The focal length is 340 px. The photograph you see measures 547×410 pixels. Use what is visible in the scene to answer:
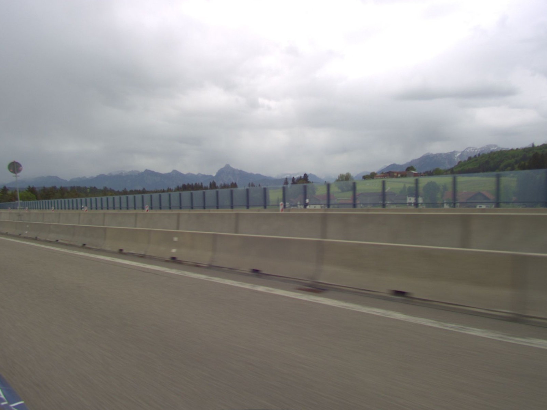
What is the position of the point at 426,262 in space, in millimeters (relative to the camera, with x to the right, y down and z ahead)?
(2304, 845, 5254)

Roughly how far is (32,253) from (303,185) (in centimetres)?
1783

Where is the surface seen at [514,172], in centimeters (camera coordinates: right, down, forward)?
(1211, -162, 1770)

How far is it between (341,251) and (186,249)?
14.8 feet

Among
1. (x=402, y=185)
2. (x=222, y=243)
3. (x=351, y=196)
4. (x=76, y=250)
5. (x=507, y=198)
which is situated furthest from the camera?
(x=351, y=196)

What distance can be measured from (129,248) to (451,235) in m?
9.03

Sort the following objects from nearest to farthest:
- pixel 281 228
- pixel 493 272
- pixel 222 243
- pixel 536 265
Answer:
pixel 536 265 < pixel 493 272 < pixel 222 243 < pixel 281 228

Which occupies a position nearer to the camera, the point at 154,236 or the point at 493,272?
the point at 493,272

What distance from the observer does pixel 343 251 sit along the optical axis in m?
6.10

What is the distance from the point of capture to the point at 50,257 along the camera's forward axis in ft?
33.8

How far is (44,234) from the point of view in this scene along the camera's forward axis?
16264 mm

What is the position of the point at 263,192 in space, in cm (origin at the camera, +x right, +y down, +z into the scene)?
(-83, -100, 2813)

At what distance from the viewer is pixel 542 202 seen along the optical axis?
1713 cm

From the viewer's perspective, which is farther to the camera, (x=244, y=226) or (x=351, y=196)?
(x=351, y=196)

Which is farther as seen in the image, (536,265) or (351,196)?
(351,196)

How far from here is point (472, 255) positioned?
4.92m

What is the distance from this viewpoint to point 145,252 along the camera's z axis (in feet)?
32.8

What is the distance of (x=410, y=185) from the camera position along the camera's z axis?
68.6ft

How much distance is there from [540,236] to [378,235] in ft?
8.86

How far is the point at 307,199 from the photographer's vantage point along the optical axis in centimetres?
2396

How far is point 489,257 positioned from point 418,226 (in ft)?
7.14

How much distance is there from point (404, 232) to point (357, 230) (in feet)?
3.31

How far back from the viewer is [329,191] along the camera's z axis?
24.3 metres
